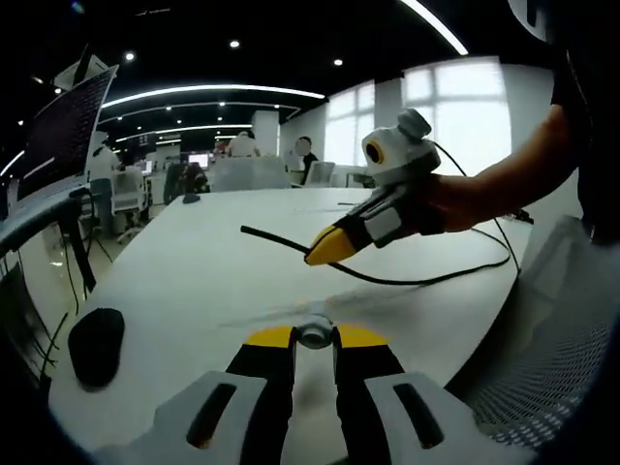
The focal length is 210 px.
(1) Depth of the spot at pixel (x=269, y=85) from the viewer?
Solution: Around 12.8 feet
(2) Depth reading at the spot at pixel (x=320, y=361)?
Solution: Around 0.5 feet
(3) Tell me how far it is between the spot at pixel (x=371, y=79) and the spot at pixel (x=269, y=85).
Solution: Around 7.9 feet
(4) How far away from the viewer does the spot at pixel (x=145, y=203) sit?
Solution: Around 7.7 feet
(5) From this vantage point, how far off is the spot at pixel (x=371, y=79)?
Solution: Around 10.0 feet
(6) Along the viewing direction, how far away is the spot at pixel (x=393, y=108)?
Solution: Around 9.2 feet
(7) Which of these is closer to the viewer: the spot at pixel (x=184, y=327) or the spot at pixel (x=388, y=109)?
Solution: The spot at pixel (x=184, y=327)
